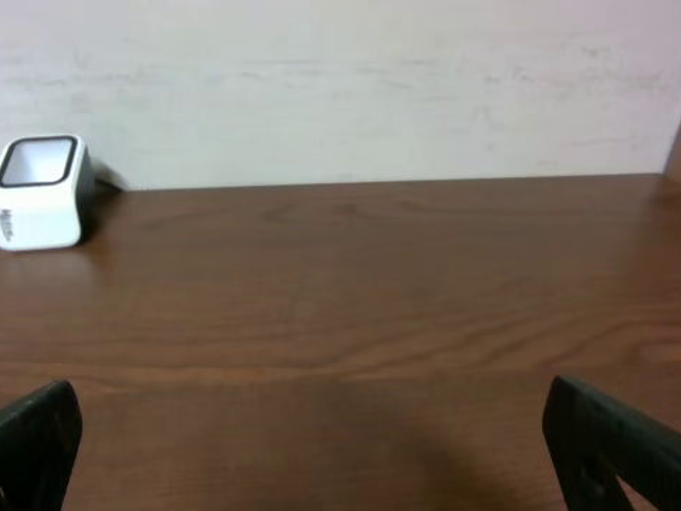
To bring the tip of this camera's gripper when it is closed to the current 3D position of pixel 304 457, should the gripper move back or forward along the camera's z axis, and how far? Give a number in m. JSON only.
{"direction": "forward", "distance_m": 0.169}

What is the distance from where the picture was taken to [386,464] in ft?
0.861

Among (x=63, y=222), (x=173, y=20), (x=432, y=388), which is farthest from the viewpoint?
(x=173, y=20)

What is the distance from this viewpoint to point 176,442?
0.883ft

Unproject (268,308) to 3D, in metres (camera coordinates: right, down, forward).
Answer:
(-0.060, 0.044, 0.379)

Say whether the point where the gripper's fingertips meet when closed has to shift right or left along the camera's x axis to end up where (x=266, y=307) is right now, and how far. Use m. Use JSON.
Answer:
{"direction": "left", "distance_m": 0.055}

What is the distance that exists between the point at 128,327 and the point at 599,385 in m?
0.345

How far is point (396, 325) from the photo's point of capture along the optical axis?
36.5 centimetres

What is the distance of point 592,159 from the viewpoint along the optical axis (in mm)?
619

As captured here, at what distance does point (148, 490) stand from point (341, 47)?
46.3 centimetres

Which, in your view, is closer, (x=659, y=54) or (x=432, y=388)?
(x=432, y=388)

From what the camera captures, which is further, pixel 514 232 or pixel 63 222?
pixel 514 232

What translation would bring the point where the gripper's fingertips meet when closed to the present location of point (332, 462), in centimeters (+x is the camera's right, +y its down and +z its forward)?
(0.2, 8.3, 16.8)

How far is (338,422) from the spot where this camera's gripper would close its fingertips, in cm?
20.3

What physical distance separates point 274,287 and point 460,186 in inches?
11.98

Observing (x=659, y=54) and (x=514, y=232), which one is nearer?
(x=514, y=232)

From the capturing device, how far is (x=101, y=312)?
36.8 centimetres

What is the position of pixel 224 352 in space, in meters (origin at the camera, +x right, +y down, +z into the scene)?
(-0.085, 0.071, 0.333)

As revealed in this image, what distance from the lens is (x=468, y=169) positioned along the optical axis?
23.90 inches

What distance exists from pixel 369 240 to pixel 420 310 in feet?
0.383

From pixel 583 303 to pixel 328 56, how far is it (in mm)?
361

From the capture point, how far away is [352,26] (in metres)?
0.504

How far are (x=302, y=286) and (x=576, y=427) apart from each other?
327mm

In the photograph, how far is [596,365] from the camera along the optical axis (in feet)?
1.096

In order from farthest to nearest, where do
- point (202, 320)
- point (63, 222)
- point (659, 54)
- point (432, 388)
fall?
1. point (659, 54)
2. point (63, 222)
3. point (202, 320)
4. point (432, 388)

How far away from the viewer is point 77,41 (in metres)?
0.479

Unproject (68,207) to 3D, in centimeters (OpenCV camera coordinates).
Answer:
(-26.5, -4.6, 42.7)
